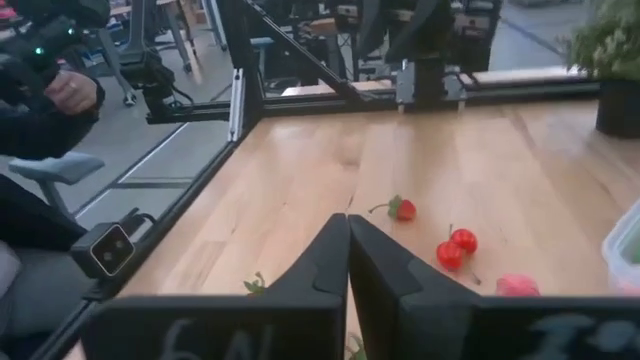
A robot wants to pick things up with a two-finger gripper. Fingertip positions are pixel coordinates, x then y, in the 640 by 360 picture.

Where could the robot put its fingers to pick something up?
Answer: [[438, 240], [477, 267]]

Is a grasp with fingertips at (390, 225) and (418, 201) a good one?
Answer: Yes

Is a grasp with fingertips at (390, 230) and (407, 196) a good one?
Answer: Yes

